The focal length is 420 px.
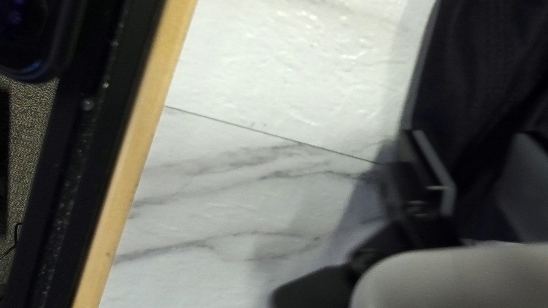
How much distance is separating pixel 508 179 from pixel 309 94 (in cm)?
7.7

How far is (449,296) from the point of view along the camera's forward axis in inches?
2.76

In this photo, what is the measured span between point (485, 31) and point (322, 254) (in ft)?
0.347

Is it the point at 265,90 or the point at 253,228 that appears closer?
the point at 265,90

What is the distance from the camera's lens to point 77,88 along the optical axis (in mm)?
127

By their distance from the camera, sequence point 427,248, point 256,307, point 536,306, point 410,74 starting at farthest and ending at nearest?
point 256,307
point 410,74
point 427,248
point 536,306

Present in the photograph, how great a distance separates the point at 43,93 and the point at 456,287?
0.991 metres

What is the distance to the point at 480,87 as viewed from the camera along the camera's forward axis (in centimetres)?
14.9

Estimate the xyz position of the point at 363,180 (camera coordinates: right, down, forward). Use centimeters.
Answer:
(3.6, 1.1, 16.8)

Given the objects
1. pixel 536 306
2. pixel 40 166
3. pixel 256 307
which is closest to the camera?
pixel 536 306

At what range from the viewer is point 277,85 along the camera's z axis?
139 mm

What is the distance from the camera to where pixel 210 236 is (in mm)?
154

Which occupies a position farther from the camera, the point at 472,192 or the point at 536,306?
the point at 472,192

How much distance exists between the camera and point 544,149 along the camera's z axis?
13.1cm

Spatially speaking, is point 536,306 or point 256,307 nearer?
point 536,306

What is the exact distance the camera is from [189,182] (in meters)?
0.143

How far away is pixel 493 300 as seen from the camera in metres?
0.068

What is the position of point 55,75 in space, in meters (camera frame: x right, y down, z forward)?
(-0.054, -0.019, 0.107)

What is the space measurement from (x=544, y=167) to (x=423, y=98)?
0.047 metres

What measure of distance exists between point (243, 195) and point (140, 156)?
3.8cm

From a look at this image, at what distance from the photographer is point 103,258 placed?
145 mm

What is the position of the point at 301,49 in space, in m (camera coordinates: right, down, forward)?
(0.009, -0.034, 0.137)

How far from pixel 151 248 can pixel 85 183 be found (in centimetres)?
3.1
